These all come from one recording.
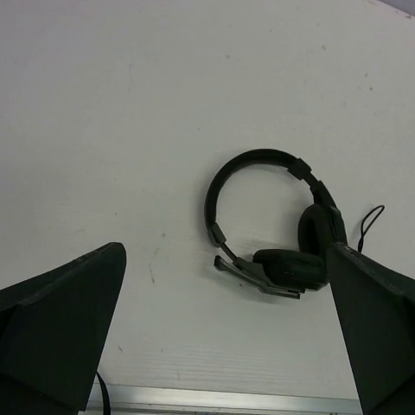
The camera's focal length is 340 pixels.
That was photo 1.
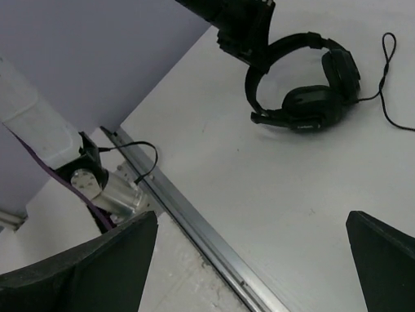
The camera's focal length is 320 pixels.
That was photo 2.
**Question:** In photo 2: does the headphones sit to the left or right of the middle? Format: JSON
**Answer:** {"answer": "right"}

